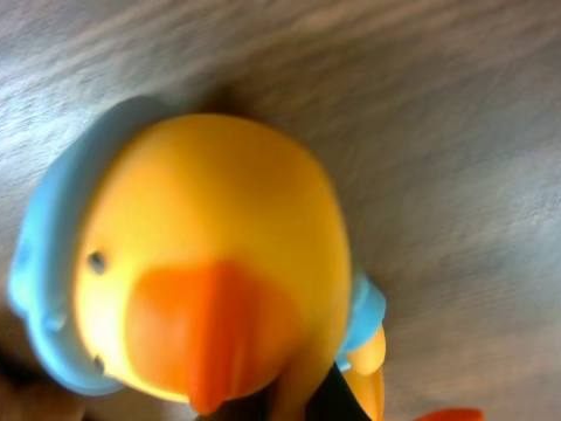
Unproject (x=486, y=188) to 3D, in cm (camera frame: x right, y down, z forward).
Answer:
(5.0, -0.5, 9.1)

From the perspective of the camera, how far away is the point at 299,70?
8.2 centimetres

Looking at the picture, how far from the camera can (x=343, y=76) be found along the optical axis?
0.082 meters

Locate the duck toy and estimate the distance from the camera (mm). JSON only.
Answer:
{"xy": [209, 269], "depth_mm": 68}

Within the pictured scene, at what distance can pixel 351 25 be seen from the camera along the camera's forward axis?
77 millimetres

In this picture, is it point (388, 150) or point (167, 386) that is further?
point (388, 150)

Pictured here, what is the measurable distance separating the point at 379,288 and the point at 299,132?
50mm

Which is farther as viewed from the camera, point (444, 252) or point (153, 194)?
point (444, 252)

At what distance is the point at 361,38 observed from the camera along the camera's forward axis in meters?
0.078

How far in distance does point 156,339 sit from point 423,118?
0.072 meters

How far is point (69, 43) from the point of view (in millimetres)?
84

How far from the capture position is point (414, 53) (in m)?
0.078

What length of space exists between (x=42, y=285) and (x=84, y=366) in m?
0.019

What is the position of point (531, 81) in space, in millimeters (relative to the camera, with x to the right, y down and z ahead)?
(53, -27, 78)

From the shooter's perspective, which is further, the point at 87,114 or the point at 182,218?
the point at 87,114

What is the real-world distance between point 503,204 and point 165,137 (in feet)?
0.264

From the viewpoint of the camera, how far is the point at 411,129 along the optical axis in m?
0.086

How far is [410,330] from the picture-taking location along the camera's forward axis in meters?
0.114
